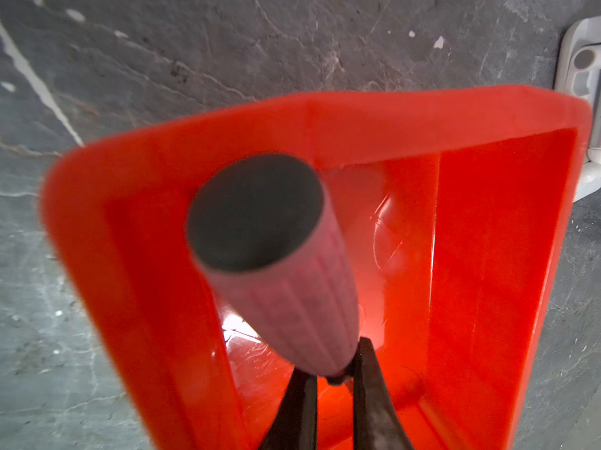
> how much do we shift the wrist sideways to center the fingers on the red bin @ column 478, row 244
Right: 2.7 in.
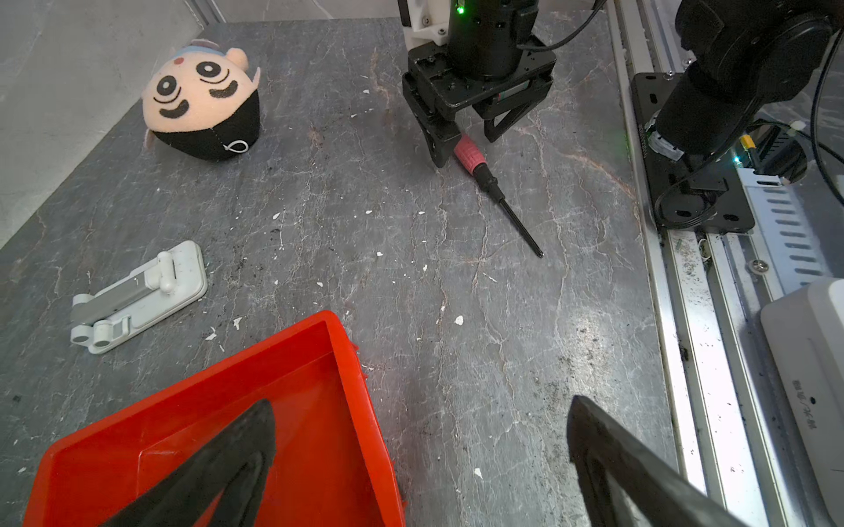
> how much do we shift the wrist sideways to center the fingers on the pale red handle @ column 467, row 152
Right: 2.1 in.
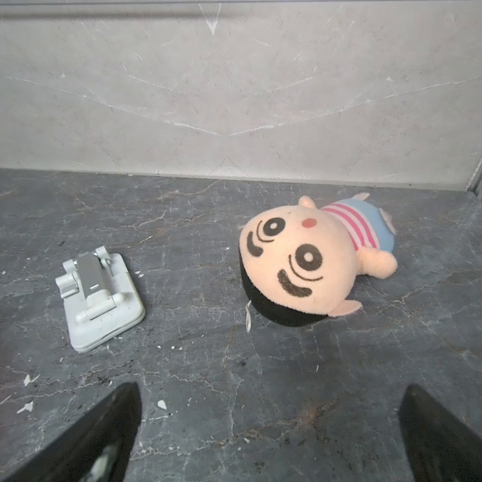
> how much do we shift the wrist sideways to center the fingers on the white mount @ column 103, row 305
Left: 6.3 in.
